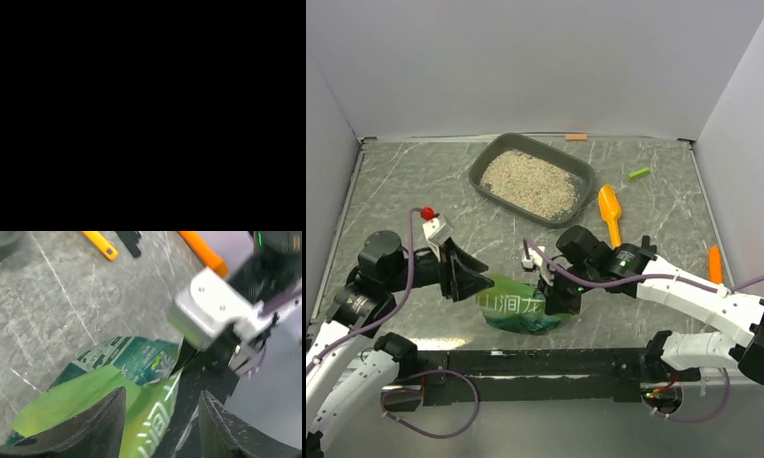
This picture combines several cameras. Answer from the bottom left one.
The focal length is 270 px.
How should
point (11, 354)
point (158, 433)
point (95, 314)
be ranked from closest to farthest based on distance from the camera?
1. point (158, 433)
2. point (11, 354)
3. point (95, 314)

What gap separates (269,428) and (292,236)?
50.5 centimetres

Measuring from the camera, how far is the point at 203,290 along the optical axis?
0.618 feet

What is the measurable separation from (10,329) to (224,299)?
34.0cm

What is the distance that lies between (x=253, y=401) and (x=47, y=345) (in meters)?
0.444

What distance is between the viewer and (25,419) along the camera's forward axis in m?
0.245

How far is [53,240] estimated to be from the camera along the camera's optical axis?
1.702ft

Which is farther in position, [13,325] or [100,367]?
[13,325]

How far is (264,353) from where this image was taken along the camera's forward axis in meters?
0.683

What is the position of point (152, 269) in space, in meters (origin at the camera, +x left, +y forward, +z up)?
(-0.006, 0.618, 0.169)

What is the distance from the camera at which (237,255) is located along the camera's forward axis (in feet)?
2.530

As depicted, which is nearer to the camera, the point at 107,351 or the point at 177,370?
the point at 177,370

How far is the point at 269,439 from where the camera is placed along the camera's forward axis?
0.253 feet

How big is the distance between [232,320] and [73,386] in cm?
18.4

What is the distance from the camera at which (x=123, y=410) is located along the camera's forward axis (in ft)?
0.459

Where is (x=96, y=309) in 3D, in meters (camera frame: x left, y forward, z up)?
(0.097, 0.497, 0.062)

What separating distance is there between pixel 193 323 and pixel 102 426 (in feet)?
0.355

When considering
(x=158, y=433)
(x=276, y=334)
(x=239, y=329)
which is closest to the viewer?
(x=239, y=329)

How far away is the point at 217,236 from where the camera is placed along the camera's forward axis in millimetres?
769

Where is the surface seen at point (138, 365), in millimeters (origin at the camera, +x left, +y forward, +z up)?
(15, 344, -27)

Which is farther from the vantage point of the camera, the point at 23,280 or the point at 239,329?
the point at 23,280

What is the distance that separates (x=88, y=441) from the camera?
0.085 m

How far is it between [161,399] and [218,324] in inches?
5.02
